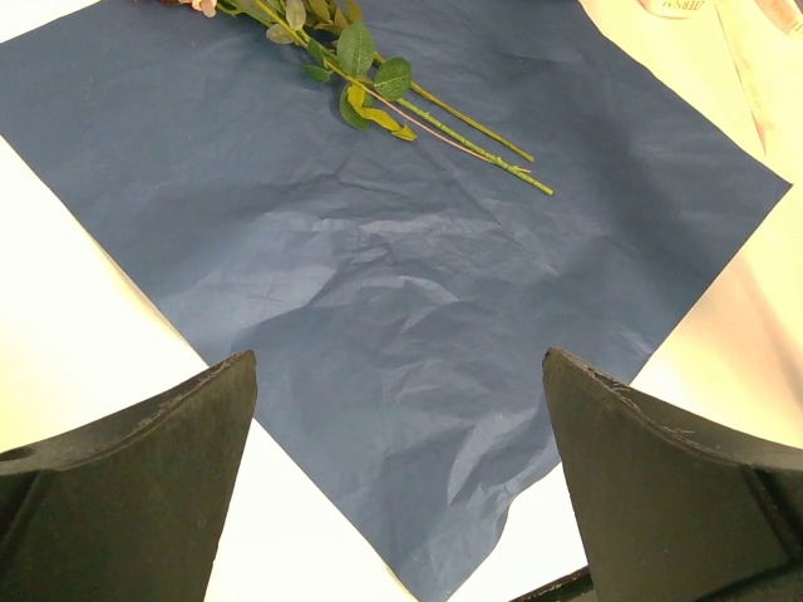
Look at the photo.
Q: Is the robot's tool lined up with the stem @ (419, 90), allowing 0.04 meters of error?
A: no
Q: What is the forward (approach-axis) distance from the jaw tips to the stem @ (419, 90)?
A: 14.5 inches
